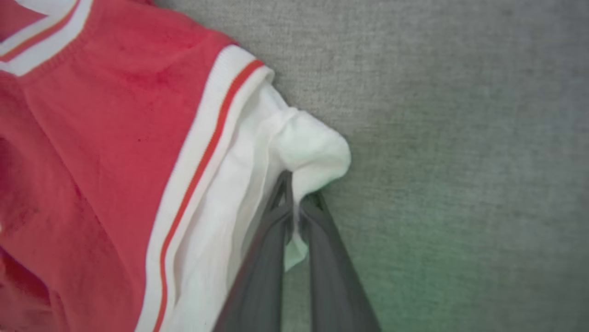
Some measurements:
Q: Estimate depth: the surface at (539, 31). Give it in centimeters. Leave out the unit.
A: 6.3
